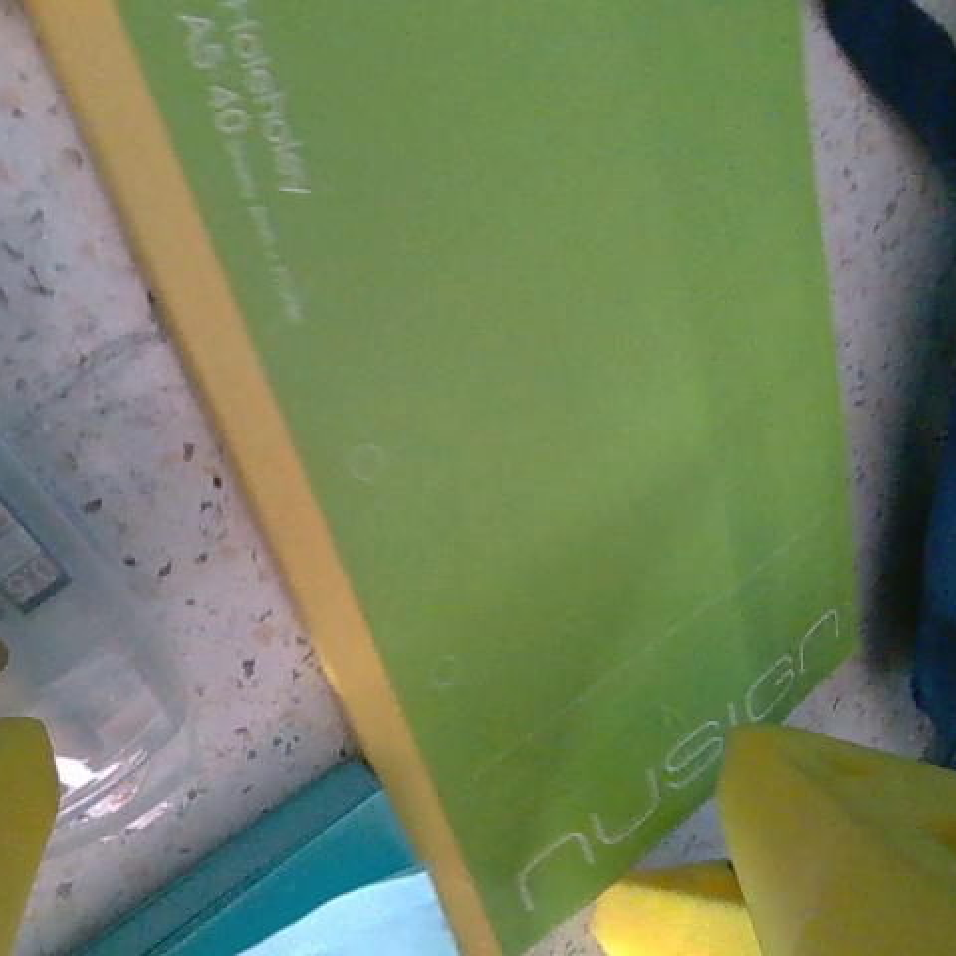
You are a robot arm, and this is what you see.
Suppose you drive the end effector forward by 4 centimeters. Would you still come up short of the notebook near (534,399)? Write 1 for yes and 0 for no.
1

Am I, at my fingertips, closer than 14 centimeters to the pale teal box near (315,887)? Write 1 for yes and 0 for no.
1

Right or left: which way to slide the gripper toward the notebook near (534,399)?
right

